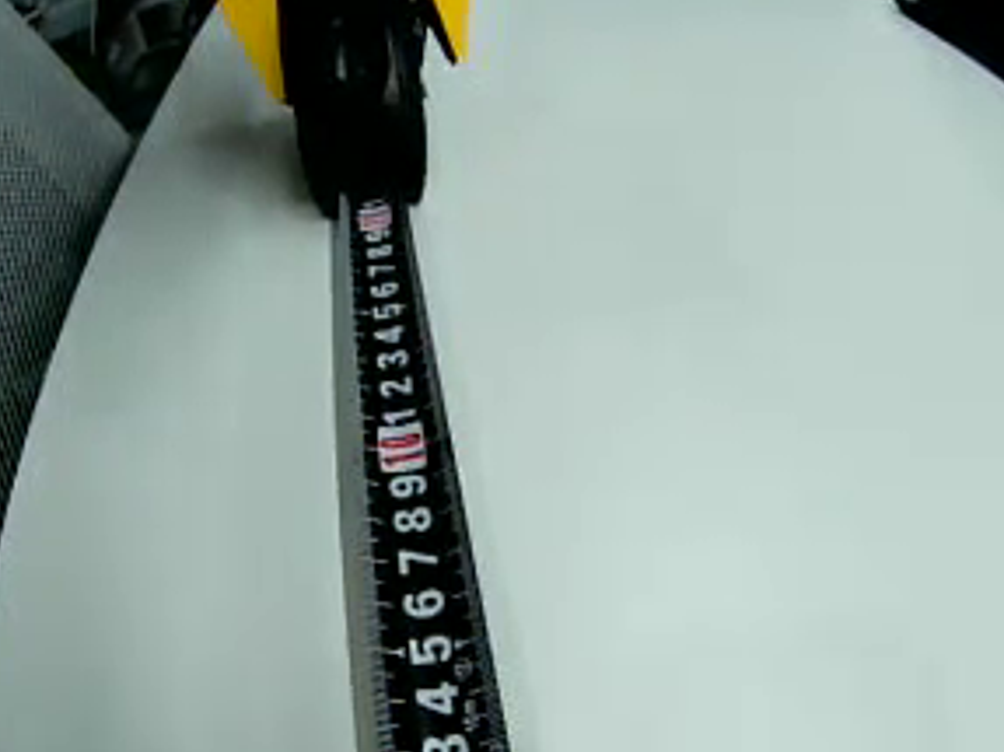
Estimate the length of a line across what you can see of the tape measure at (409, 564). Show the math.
Physical span ≈ 2.4 cm
Opposite edges: (361, 573), (471, 553)
Span in the image = √((471 − 361)² + (573 − 553)²) = 112 px
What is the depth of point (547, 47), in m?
0.32
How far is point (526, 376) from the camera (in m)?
0.20
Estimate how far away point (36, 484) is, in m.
0.18
